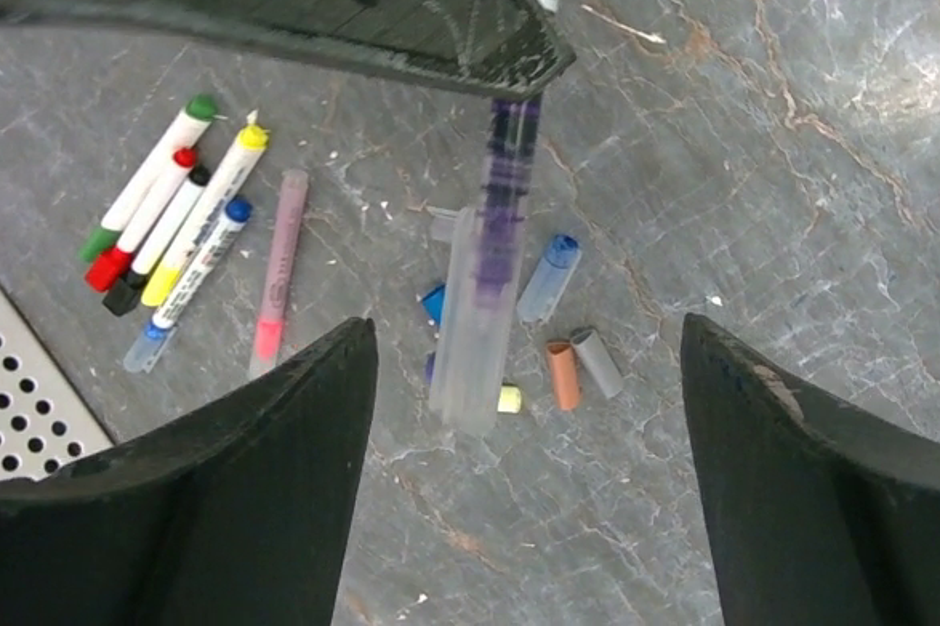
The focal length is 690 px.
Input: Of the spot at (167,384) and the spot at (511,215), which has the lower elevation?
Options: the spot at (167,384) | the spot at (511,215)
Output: the spot at (167,384)
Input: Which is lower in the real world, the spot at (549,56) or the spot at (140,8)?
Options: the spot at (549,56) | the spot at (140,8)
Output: the spot at (549,56)
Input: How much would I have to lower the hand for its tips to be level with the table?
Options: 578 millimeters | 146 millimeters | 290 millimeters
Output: 146 millimeters
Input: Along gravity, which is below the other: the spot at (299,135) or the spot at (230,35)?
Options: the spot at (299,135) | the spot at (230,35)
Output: the spot at (299,135)
